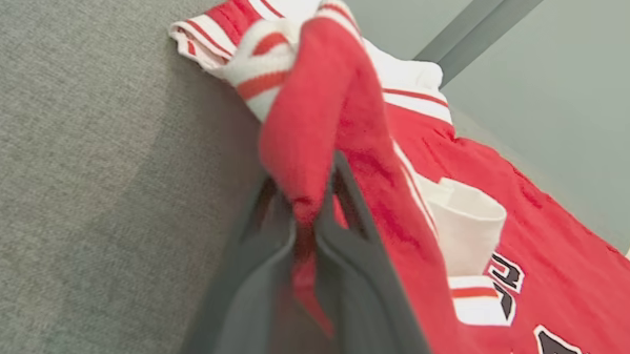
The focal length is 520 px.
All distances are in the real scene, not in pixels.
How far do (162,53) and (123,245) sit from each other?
92mm

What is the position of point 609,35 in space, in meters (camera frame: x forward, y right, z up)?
(0.611, 0.348, 0.168)

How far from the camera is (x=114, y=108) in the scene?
0.576ft

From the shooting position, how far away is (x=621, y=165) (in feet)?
2.381

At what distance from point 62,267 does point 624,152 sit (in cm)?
75.5

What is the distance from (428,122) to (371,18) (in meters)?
0.373

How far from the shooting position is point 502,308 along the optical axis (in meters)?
0.230

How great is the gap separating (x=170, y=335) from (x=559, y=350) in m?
0.178

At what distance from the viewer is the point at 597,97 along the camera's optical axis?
0.663 metres

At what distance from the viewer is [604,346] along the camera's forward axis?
269mm

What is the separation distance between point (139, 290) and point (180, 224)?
27mm

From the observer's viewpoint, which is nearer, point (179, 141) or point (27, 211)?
point (27, 211)

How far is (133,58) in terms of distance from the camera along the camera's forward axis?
195mm

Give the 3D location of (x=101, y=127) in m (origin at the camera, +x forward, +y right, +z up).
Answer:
(0.168, -0.071, 0.016)

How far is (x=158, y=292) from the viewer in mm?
150

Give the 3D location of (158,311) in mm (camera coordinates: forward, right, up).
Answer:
(147, -44, -38)

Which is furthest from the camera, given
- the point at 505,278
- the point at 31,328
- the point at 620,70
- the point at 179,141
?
the point at 620,70

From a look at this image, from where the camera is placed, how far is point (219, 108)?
210mm

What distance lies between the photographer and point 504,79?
65.9 cm

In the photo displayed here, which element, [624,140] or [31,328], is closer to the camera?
[31,328]

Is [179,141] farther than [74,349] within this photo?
Yes

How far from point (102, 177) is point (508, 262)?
0.647 ft

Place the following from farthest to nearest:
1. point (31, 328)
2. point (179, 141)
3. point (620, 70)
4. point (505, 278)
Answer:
point (620, 70)
point (505, 278)
point (179, 141)
point (31, 328)
